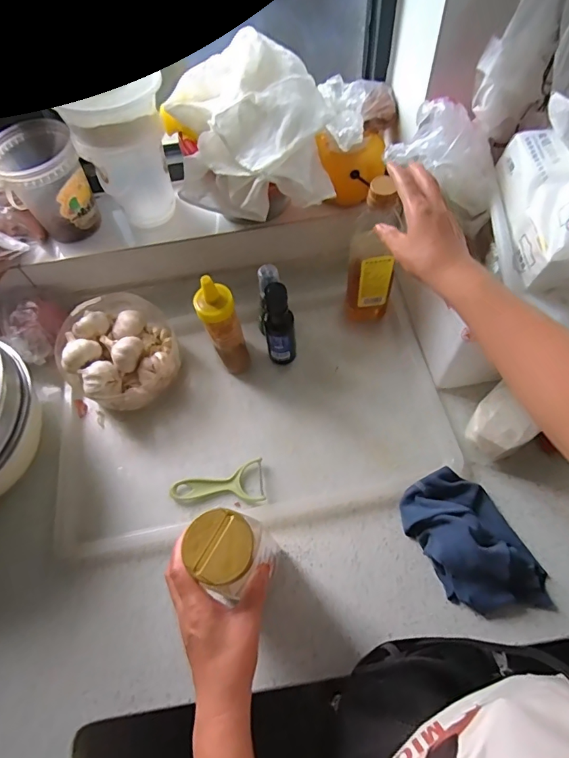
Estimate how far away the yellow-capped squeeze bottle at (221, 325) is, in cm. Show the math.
Edge pixels: (201, 276), (244, 373)
Real size ≈ 14.9 cm
Size in the image = √((244 − 201)² + (373 − 276)²) = 106 px
Focal length ≈ 440 px
Depth = focal length × real size / size in the image = 440 × 14.9 / 106 = 61.8 cm
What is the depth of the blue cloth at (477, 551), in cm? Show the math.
Edge pixels: (445, 466), (552, 609)
Real size ≈ 21.3 cm
Size in the image = √((552 − 445)² + (609 − 466)²) = 179 px
Depth = focal length × real size / size in the image = 440 × 21.3 / 179 = 52.4 cm
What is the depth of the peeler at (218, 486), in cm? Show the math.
Edge pixels: (169, 492), (263, 481)
Real size ≈ 12.8 cm
Size in the image = √((263 − 169)² + (492 − 481)²) = 95 px
Depth = focal length × real size / size in the image = 440 × 12.8 / 95 = 59.3 cm
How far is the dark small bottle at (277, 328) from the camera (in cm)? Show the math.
Edge pixels: (275, 281), (282, 365)
Real size ≈ 12.1 cm
Size in the image = √((282 − 275)² + (365 − 281)²) = 84 px
Depth = focal length × real size / size in the image = 440 × 12.1 / 84 = 63.4 cm
